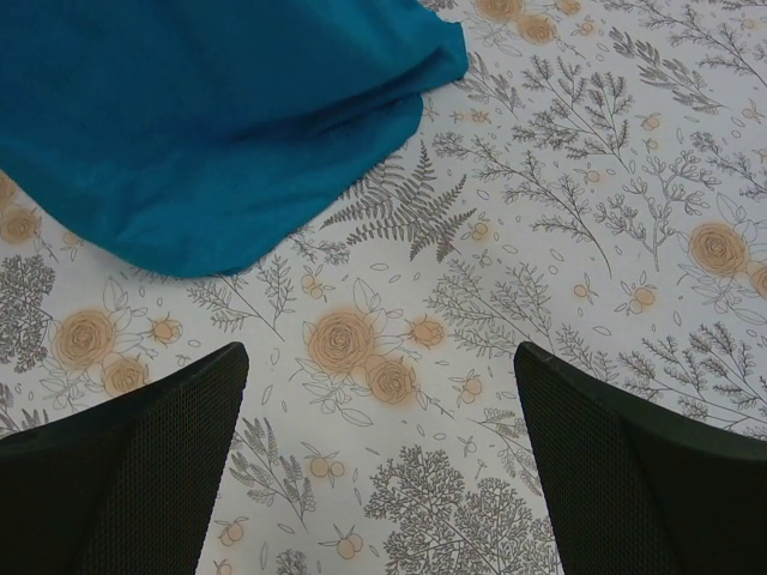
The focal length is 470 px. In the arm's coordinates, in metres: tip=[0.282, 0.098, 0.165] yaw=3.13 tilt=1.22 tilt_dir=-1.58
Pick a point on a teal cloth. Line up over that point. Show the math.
Teal cloth: at (182, 131)
Where the gripper would land: (385, 407)
Offset right in the image ≈ -0.133 m
Offset up in the image ≈ 0.172 m
Image right, in the arm's axes = (cos(yaw), sin(yaw)) = (cos(3.13), sin(3.13)) = (-1.000, 0.012)
Image up, in the arm's axes = (-sin(yaw), cos(yaw)) = (-0.012, -1.000)
Move = offset right × image right + offset up × image up = -0.133 × (-1.000, 0.012) + 0.172 × (-0.012, -1.000) = (0.131, -0.174) m
Target = tip + move = (0.282, 0.098) + (0.131, -0.174) = (0.413, -0.076) m
Distance to move = √(0.131² + (-0.174)²) = 0.218 m
Lined up before moving (within 0.02 m)? 0.218 ≥ 0.02, so no
